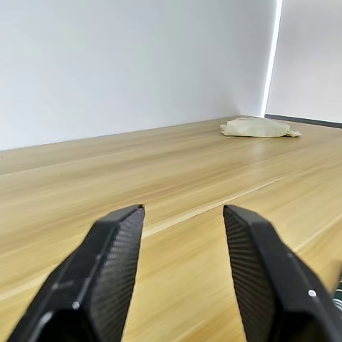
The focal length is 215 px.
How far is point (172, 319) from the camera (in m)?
0.175
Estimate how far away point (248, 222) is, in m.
0.073
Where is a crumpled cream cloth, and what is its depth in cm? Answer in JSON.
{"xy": [258, 128], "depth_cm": 63.9}
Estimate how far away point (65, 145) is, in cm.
57.4
